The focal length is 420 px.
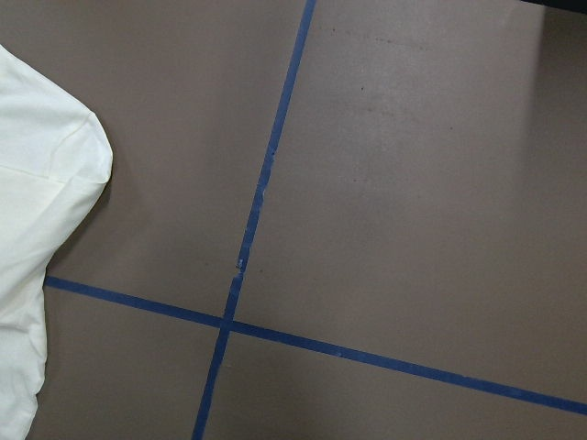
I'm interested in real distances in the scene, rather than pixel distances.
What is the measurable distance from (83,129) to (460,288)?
1.341ft

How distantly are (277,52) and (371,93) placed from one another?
108 millimetres

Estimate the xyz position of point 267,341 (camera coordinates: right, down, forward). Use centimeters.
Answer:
(-2.6, 11.7, 40.4)

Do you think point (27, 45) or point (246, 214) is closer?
point (246, 214)

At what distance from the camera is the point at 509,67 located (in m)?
0.44

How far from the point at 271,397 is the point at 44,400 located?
21.4cm

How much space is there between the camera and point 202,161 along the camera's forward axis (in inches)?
16.99

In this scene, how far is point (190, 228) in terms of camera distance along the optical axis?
0.42m

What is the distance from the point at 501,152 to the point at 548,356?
7.94 inches

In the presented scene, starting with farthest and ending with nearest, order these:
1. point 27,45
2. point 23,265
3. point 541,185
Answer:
point 27,45 → point 541,185 → point 23,265

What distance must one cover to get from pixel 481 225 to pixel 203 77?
0.32m

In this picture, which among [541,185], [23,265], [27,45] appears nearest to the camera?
[23,265]

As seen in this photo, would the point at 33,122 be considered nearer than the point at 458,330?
No

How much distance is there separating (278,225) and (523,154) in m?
0.26

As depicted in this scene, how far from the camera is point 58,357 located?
404 mm

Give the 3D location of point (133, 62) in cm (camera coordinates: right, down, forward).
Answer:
(-17.1, -16.5, 44.9)

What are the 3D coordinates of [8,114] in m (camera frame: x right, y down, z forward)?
(-0.299, -0.109, 0.441)

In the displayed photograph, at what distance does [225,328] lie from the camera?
0.41 meters

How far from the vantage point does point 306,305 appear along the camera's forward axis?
0.41 meters

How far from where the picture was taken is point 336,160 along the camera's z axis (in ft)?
1.41

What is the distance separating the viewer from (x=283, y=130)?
435 mm

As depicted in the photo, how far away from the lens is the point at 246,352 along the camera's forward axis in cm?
40.3

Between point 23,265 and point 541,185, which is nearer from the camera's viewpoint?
point 23,265
